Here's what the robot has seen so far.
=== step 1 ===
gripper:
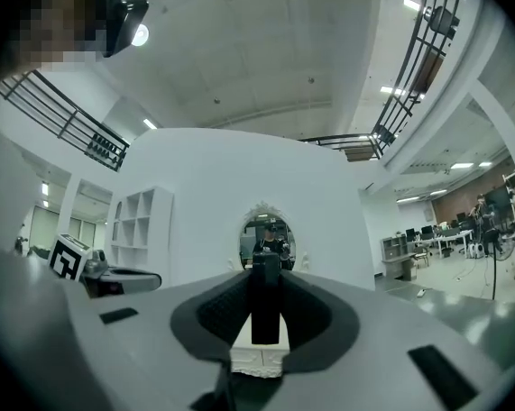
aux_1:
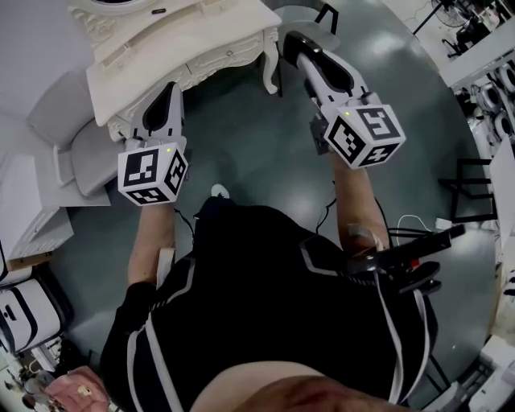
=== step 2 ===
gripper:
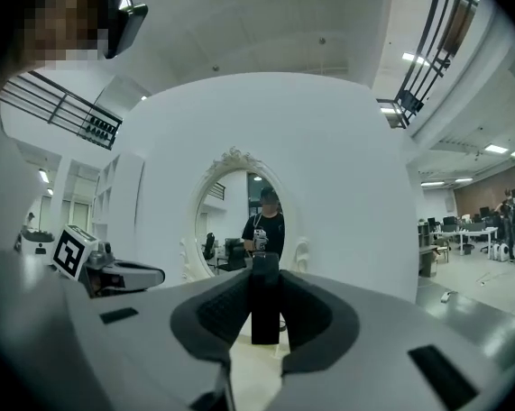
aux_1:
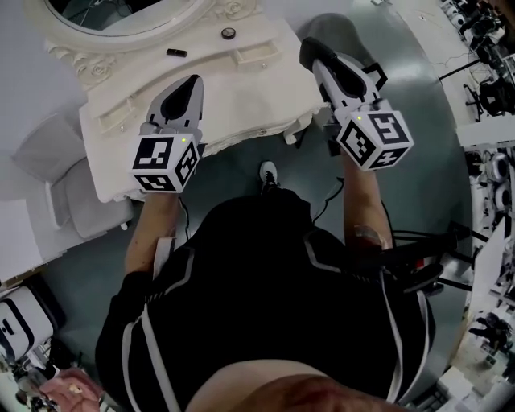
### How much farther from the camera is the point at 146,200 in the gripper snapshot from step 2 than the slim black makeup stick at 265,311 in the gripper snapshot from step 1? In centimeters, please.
84 centimetres

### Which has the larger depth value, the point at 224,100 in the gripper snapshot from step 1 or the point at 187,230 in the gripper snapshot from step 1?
the point at 224,100 in the gripper snapshot from step 1

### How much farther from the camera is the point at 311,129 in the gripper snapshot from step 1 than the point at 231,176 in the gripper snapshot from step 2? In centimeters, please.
421 centimetres

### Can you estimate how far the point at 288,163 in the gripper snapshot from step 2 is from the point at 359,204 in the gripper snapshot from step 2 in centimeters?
35 centimetres

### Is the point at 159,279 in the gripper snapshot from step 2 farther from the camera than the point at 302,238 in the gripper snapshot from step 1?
no

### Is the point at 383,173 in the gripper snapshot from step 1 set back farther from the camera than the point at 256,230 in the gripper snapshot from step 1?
yes

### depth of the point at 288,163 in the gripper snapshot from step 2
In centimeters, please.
58 centimetres

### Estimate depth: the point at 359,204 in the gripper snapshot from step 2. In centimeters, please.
47 centimetres

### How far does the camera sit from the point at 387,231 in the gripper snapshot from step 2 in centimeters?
41 centimetres

